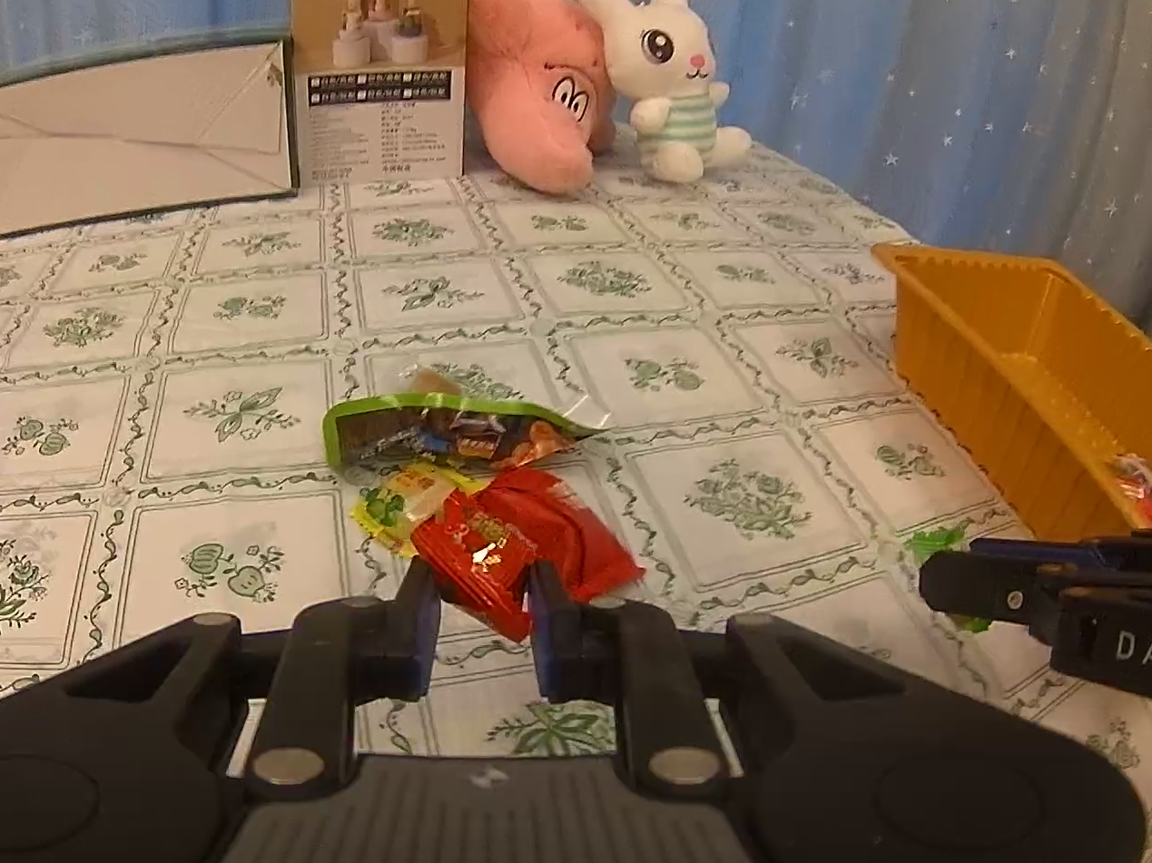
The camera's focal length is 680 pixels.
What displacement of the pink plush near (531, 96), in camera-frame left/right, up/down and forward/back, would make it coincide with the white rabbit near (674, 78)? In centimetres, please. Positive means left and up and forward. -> -11.7, 2.3, -0.4
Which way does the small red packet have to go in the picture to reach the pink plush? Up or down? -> up
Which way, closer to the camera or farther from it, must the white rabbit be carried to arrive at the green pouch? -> closer
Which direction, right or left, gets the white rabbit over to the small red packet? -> left
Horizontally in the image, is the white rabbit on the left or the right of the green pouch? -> right
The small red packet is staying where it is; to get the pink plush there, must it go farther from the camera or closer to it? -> closer
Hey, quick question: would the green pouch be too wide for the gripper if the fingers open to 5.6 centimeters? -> no
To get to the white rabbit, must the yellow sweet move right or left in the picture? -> right
